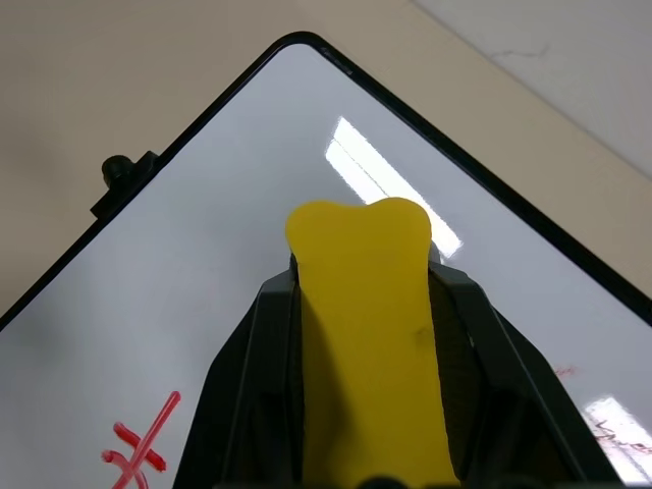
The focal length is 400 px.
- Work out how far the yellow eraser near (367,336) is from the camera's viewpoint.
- Around 8.5 centimetres.
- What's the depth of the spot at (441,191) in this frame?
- Estimated at 10.9 centimetres.
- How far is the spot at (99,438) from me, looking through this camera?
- 12.0 centimetres or so.
